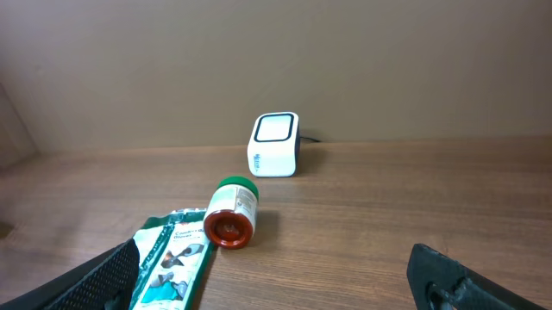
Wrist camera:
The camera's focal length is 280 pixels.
Relative to the camera, the green packet sits at a depth of 36.0 cm.
The gap from the gripper tips to the bottle is around 24.9 cm.
The left/right gap between the gripper fingers and the green packet measures 12.8 cm to the left.
